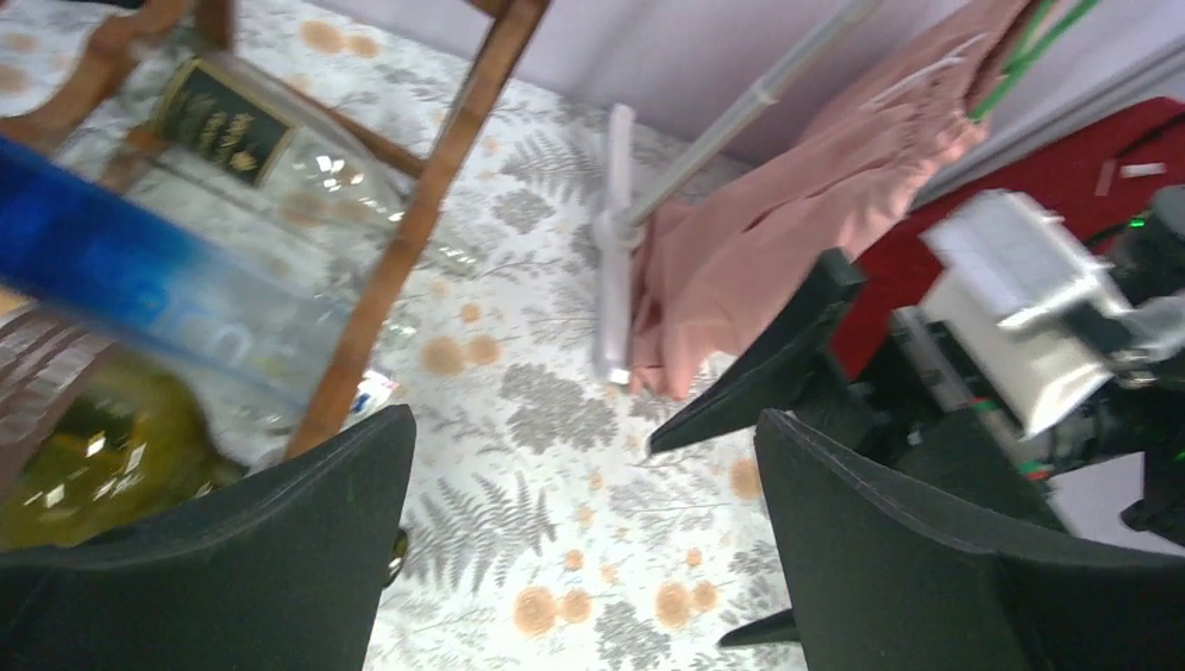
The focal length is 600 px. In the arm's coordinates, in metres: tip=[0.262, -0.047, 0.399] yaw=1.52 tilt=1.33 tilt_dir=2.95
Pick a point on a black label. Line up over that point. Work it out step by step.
Black label: at (211, 119)
Where the gripper would land: (342, 549)
Error right in the image: about -0.153 m
Error up in the image: about 0.286 m
Image right, in the arm's axes = (cos(yaw), sin(yaw)) = (cos(1.52), sin(1.52)) = (0.051, 0.999)
Image up, in the arm's axes = (-sin(yaw), cos(yaw)) = (-0.999, 0.051)
Move = error right * image right + error up * image up = -0.153 * (0.051, 0.999) + 0.286 * (-0.999, 0.051) = (-0.294, -0.138) m
New position = tip + move = (0.262, -0.047) + (-0.294, -0.138) = (-0.032, -0.185) m
Length of the move = sqrt((-0.294)^2 + (-0.138)^2) = 0.325 m
Lined up to begin with (within 0.02 m)? 0.325 >= 0.02, so no
